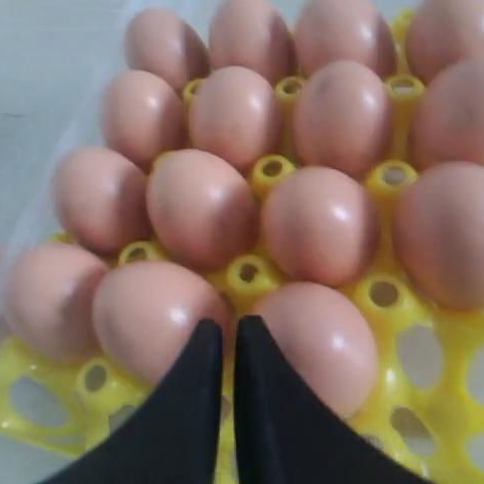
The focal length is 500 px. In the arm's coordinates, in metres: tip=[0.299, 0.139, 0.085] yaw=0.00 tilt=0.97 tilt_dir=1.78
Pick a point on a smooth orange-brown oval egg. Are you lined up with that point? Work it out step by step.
Smooth orange-brown oval egg: pixel (203, 206)
Where the gripper would land if it went straight down: (291, 428)
Offset right in the picture ≈ -0.008 m
Offset up in the picture ≈ 0.045 m
Picture right, in the arm's axes = (cos(yaw), sin(yaw)) = (cos(0.00), sin(0.00)) = (1.000, 0.000)
Picture up, in the arm's axes = (-sin(yaw), cos(yaw)) = (0.000, 1.000)
Move = offset right × picture right + offset up × picture up = -0.008 × (1.000, 0.000) + 0.045 × (0.000, 1.000) = (-0.008, 0.045) m
Target = tip + move = (0.299, 0.139) + (-0.008, 0.045) = (0.291, 0.184) m
Length of the move = √((-0.008)² + 0.045²) = 0.046 m
Lined up (within 0.02 m)? 0.046 ≥ 0.02, so no
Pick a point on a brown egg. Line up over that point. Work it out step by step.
Brown egg: pixel (465, 232)
Where the gripper would land if it went straight down: (291, 428)
Offset right in the picture ≈ 0.060 m
Offset up in the picture ≈ 0.026 m
Picture right, in the arm's axes = (cos(yaw), sin(yaw)) = (cos(0.00), sin(0.00)) = (1.000, 0.000)
Picture up, in the arm's axes = (-sin(yaw), cos(yaw)) = (0.000, 1.000)
Move = offset right × picture right + offset up × picture up = 0.060 × (1.000, 0.000) + 0.026 × (0.000, 1.000) = (0.060, 0.026) m
Target = tip + move = (0.299, 0.139) + (0.060, 0.026) = (0.359, 0.165) m
Length of the move = √(0.060² + 0.026²) = 0.065 m
Lined up before the move (within 0.02 m)? 0.065 ≥ 0.02, so no
